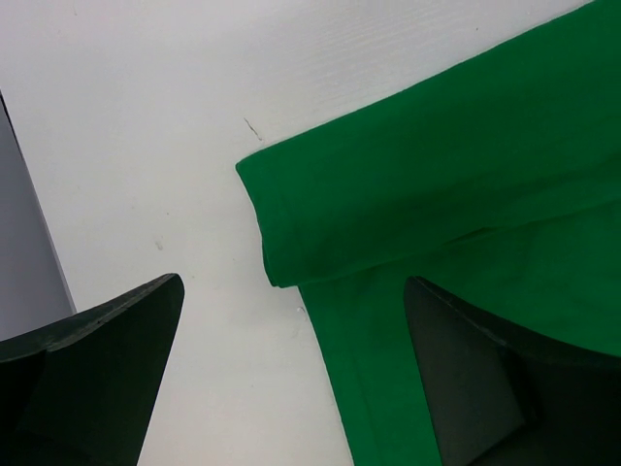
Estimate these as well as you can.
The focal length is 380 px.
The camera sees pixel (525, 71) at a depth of 181mm.
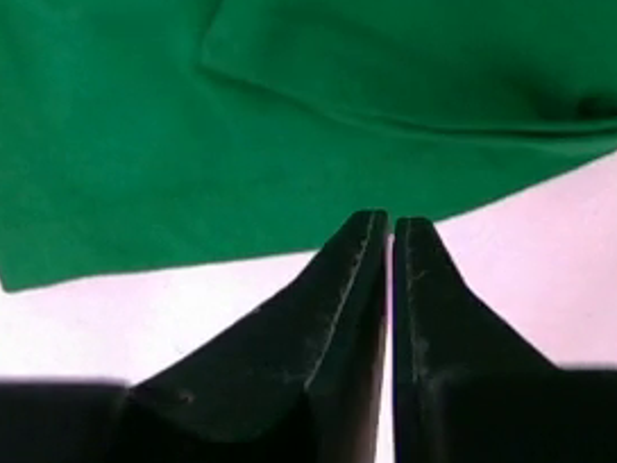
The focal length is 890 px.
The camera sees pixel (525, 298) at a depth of 263mm.
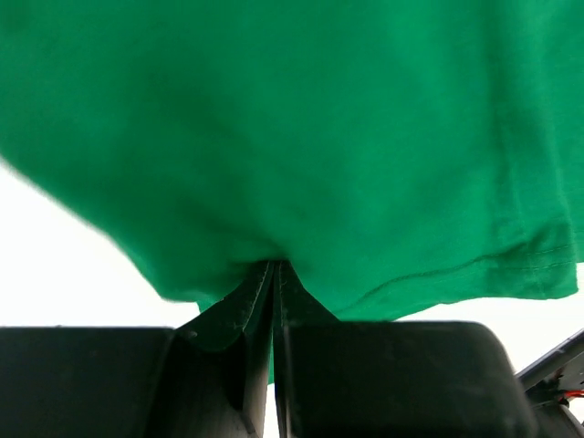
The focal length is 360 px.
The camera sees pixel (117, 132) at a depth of 105mm.
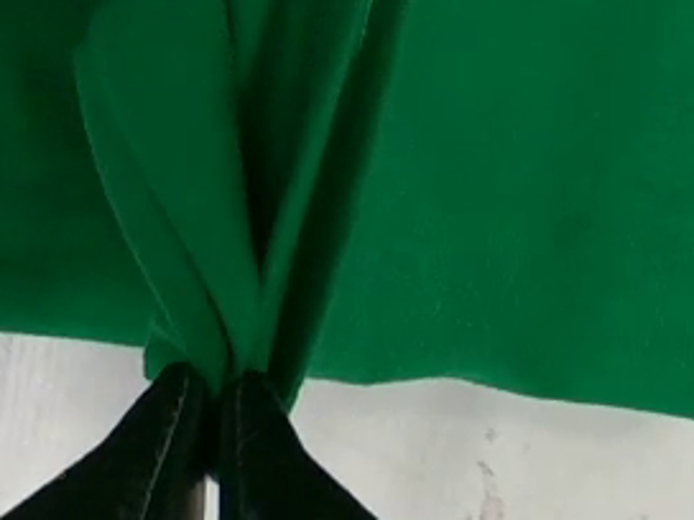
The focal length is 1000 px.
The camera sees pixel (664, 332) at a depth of 243mm.
